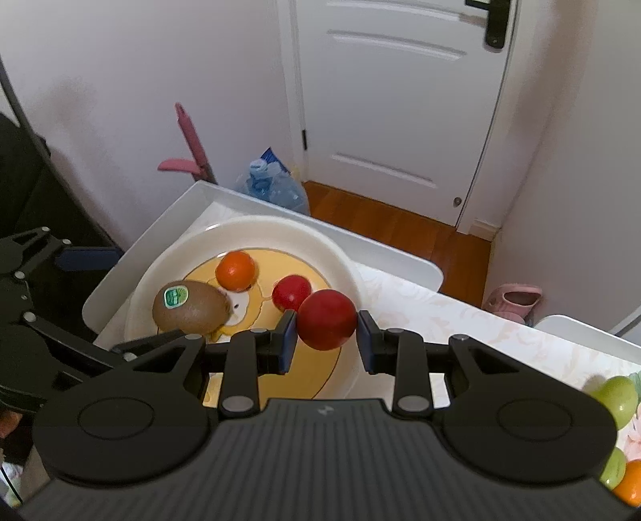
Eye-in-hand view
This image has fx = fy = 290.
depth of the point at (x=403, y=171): 1.211 m
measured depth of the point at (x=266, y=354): 0.095 m
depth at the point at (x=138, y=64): 0.526 m
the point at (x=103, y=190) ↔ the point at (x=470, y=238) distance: 1.396 m
